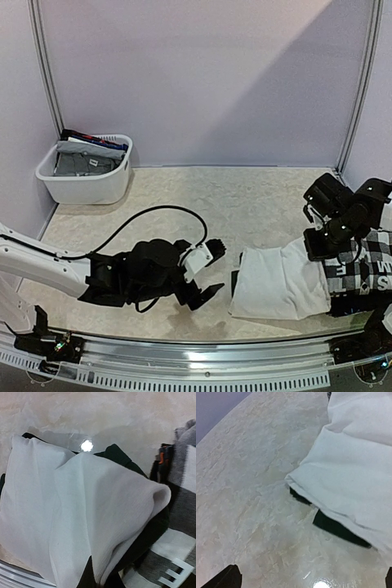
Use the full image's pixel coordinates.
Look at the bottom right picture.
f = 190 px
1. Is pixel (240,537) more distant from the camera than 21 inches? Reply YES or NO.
NO
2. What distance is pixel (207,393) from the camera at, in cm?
54 centimeters
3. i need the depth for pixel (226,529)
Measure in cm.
31 centimeters
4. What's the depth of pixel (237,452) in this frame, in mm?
437 millimeters
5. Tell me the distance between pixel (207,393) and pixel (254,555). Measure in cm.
57 centimeters
